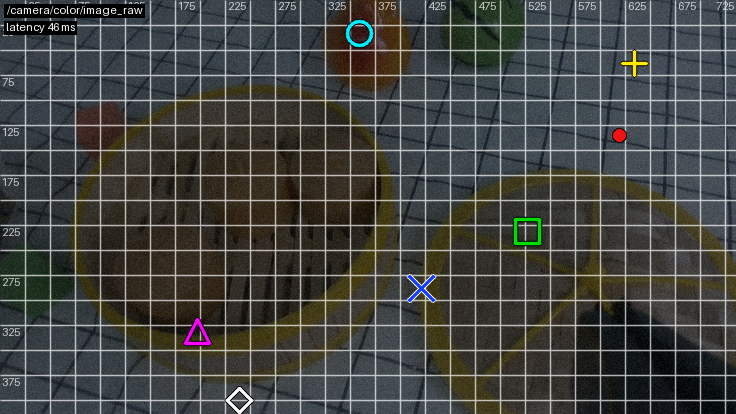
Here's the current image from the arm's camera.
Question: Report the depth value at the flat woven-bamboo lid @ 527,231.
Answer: 0.412 m or so.

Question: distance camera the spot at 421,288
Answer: Roughly 0.404 m.

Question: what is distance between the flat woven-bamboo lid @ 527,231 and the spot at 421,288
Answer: Around 0.087 m, point to point.

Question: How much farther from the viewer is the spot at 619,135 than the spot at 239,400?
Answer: Estimated 0.101 m.

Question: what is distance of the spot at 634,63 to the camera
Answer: 0.539 m, roughly.

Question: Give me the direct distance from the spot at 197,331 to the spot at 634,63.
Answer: About 0.453 m apart.

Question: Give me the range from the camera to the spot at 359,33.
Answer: It's about 0.497 m away.

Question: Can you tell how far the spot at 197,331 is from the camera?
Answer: Roughly 0.389 m.

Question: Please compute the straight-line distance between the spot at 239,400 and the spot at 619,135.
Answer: roughly 0.374 m

